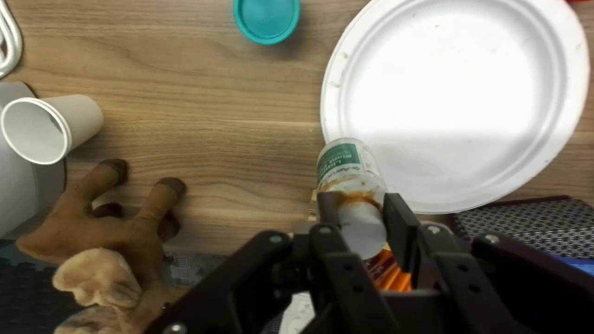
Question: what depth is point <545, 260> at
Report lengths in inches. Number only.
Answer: 4.2

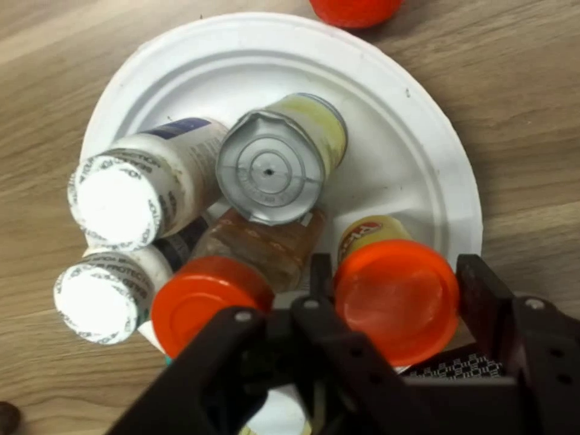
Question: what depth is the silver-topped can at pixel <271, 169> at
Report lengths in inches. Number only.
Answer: 6.9

